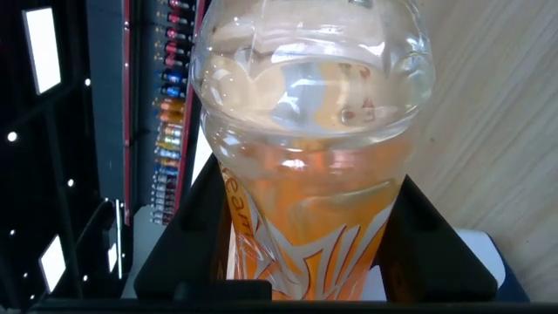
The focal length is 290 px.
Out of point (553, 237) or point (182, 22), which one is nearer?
point (553, 237)

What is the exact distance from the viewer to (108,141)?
2.016 meters

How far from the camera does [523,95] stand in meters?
0.169

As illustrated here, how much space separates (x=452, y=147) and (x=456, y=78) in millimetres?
56

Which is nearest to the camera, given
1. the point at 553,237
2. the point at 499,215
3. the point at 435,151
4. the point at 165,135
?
the point at 553,237

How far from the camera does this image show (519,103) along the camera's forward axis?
171 mm

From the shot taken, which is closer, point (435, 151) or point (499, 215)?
point (499, 215)

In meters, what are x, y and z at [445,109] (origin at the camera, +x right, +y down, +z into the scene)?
(0.134, -0.038, 0.224)

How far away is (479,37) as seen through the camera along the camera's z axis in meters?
0.206

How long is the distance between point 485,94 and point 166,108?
74.17 inches

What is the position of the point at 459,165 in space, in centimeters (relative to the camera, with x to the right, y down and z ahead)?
(13.1, 0.6, 20.3)

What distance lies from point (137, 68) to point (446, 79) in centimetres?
187.6

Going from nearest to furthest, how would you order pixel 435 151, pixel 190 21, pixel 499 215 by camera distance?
pixel 499 215
pixel 435 151
pixel 190 21

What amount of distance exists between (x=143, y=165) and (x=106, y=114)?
1.398ft

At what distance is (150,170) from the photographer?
211.1 cm

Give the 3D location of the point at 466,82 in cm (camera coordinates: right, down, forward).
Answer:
(14.1, -5.6, 21.1)

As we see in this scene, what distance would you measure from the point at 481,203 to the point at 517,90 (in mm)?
74

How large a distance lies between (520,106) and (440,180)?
71 mm

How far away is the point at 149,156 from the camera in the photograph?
2.048 meters

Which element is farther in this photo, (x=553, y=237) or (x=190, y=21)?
(x=190, y=21)

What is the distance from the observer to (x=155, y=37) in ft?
5.352

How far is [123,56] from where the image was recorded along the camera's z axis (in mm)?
1724

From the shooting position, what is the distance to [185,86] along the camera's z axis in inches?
68.92
